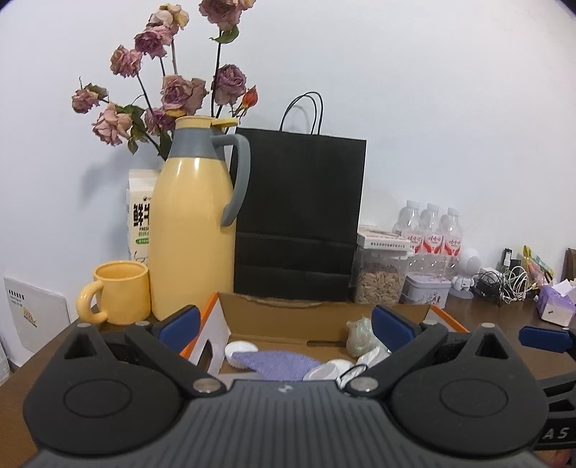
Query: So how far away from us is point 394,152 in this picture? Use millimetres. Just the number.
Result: 593
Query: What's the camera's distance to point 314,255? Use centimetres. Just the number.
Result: 51.5
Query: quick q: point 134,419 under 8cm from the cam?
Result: Yes
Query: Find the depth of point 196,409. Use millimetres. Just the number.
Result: 49
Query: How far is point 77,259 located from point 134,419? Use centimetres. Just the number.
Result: 81.7
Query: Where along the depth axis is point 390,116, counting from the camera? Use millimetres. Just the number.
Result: 575
